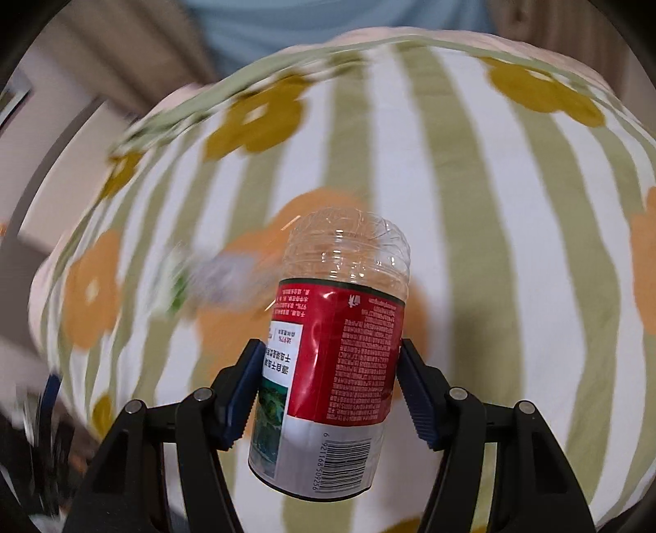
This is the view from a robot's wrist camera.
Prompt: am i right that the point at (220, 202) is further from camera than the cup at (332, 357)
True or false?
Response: true

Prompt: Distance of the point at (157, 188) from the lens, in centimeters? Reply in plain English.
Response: The point at (157, 188) is at a depth of 40.2 centimeters.

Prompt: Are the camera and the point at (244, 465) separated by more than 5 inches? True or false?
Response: true

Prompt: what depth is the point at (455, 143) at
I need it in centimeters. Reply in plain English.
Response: The camera sees the point at (455, 143) at a depth of 23.8 centimeters.

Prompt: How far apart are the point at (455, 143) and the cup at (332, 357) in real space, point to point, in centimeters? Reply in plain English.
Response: The real-world distance between the point at (455, 143) and the cup at (332, 357) is approximately 28.3 centimeters.

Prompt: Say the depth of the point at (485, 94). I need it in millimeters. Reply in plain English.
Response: The camera is separated from the point at (485, 94) by 233 millimeters.

